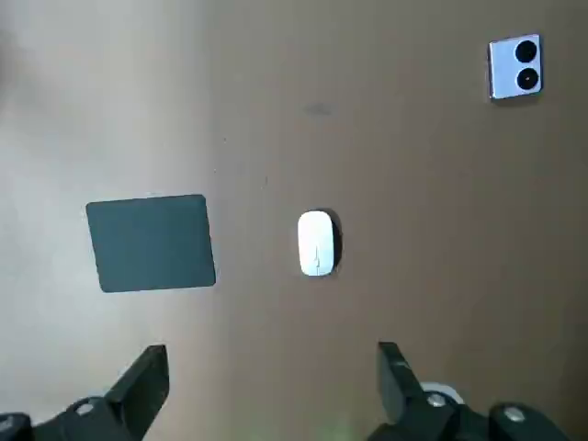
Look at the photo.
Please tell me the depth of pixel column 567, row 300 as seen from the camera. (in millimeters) around 624 mm
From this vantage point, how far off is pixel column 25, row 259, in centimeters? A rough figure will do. around 62 cm
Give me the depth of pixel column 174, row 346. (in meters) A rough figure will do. around 0.65 m
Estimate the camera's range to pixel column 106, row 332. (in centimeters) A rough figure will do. around 65 cm
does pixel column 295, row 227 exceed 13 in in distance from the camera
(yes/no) yes
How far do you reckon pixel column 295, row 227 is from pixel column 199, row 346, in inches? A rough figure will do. around 11 in
